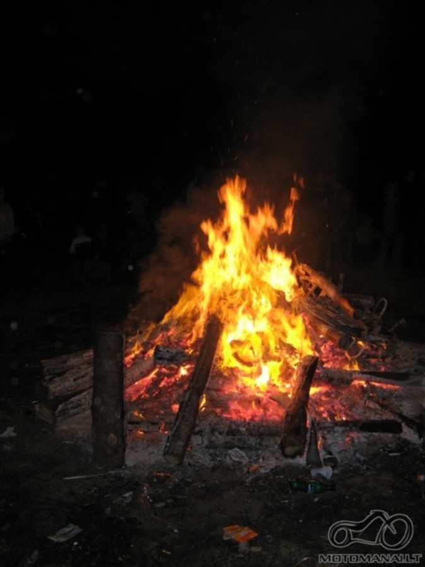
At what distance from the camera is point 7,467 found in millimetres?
4531

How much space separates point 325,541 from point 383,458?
4.76ft

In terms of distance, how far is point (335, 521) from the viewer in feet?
12.4

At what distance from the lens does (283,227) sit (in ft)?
29.4

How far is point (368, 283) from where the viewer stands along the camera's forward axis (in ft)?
41.4

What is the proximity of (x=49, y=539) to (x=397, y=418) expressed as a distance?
3.78 m

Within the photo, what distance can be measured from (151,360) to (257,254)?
2.60m

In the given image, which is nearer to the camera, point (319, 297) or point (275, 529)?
point (275, 529)

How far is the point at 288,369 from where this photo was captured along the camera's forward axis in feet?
19.7

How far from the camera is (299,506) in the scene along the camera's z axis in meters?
3.96

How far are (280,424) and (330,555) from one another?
163 cm

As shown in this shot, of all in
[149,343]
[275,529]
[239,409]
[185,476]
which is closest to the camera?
[275,529]

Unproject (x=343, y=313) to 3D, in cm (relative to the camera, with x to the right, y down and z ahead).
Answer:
(197, 45, 702)

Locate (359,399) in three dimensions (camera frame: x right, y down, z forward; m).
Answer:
(1.79, 1.42, 5.70)

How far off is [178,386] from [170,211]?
8943 mm

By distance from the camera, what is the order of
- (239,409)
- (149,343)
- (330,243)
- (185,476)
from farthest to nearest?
1. (330,243)
2. (149,343)
3. (239,409)
4. (185,476)

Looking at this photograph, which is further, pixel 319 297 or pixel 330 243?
pixel 330 243

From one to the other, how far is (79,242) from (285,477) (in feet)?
34.0

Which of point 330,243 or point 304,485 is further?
point 330,243

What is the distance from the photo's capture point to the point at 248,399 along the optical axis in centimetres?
548

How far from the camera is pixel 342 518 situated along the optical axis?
382cm

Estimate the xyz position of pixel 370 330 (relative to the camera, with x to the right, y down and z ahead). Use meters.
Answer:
(2.29, 0.68, 6.79)

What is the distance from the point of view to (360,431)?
16.7ft
